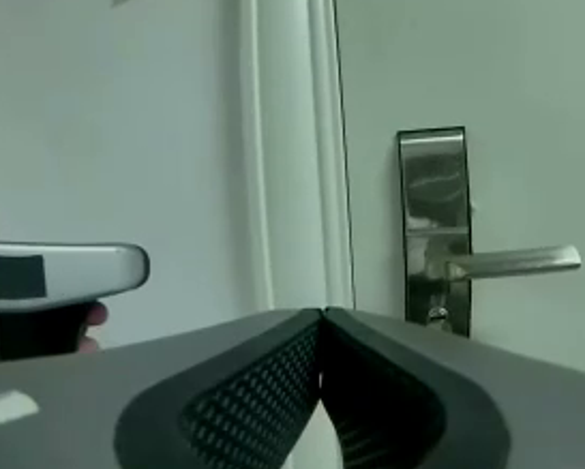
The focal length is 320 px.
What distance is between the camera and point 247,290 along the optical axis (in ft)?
1.398

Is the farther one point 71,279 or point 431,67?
point 431,67

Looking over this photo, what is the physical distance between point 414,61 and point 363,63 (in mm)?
56

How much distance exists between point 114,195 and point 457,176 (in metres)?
0.510

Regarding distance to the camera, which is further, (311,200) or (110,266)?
(311,200)

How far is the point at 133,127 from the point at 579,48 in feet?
1.939

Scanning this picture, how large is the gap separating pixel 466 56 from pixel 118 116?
20.11 inches

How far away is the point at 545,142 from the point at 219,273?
0.412m

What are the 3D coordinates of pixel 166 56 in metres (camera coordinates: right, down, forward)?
(-0.192, -0.250, 0.412)

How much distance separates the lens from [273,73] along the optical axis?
0.331m

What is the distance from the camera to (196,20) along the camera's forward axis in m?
0.378

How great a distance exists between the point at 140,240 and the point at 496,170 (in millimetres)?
499

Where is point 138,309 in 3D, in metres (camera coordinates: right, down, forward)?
(-0.258, 0.133, 0.538)

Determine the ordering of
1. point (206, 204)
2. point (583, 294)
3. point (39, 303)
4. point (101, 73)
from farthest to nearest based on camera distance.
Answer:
point (101, 73), point (206, 204), point (583, 294), point (39, 303)

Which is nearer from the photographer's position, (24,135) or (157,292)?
(157,292)

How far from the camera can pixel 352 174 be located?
34.0cm

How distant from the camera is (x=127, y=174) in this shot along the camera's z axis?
1.602 feet

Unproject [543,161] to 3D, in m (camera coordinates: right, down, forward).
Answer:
(0.242, -0.059, 0.255)

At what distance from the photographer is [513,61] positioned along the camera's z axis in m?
0.242

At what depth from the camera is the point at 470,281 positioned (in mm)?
309

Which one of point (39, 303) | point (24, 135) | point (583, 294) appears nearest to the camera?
point (39, 303)

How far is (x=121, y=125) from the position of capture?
1.567 ft

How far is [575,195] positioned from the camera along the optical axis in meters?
0.248
